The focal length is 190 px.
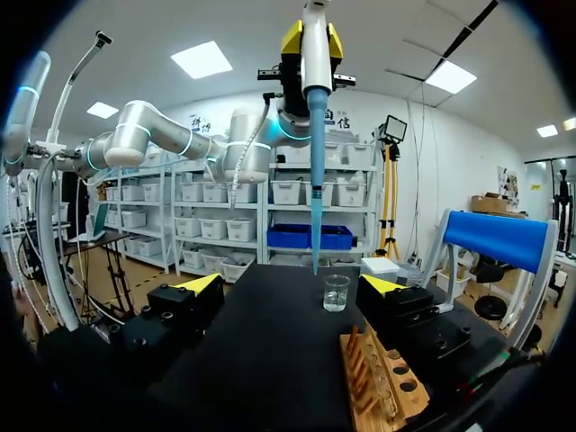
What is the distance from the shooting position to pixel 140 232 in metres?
2.09

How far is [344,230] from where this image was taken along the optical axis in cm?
215.0

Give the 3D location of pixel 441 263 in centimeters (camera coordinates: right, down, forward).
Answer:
(228.4, 80.5, 215.1)

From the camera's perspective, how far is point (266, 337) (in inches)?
12.67

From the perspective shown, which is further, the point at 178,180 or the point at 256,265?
the point at 178,180

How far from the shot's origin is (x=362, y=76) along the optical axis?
1.86 meters

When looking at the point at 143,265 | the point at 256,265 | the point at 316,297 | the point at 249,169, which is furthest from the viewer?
the point at 143,265

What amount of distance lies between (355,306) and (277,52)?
90.66 inches

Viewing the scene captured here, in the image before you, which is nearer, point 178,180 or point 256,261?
point 256,261

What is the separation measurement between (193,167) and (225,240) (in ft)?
3.06

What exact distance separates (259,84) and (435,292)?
2.86 meters

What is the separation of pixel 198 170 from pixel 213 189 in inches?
12.25

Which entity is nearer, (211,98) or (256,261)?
(256,261)

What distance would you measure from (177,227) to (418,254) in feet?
10.76

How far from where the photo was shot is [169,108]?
8.220 ft

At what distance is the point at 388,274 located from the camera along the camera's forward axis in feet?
1.73

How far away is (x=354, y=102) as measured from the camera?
225.6cm

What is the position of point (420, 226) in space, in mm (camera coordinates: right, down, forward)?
(1861, 228, 2283)

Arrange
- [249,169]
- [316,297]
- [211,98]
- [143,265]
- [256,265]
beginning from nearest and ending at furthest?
[249,169] < [316,297] < [256,265] < [143,265] < [211,98]

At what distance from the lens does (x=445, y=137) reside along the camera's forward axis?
2.15 metres

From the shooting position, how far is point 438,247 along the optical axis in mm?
319

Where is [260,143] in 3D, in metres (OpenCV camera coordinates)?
(-0.070, -0.148, 0.399)

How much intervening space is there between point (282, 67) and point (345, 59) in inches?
85.25
